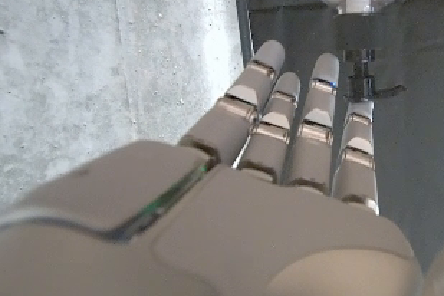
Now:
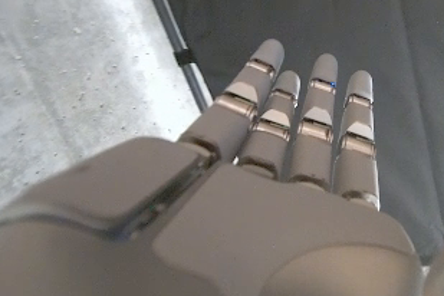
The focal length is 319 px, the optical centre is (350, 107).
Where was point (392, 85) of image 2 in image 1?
out of view
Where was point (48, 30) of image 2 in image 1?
[161, 100]
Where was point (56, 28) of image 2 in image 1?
[168, 98]
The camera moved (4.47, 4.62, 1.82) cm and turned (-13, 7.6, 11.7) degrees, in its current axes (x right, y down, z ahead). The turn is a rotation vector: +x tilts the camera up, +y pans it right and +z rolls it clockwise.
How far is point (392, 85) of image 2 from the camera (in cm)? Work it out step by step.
Same point in image 1: out of view, so can't triangulate
Depth ≈ 65.2 cm
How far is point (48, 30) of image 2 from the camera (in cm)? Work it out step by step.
Same point in image 1: (161, 100)
Lens distortion: small, but non-square pixels can throw off triangulation
Depth ≈ 44.4 cm
